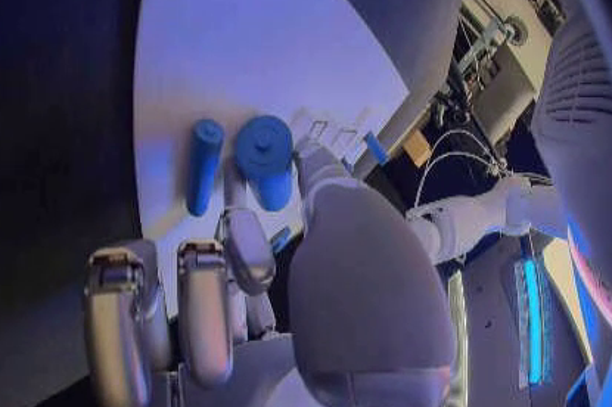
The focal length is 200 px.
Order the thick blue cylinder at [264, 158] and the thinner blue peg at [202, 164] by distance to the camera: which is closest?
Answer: The thinner blue peg.
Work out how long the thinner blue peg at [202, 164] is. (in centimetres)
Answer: 4.7 cm.
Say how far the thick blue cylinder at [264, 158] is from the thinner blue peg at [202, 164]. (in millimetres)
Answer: 42 mm.
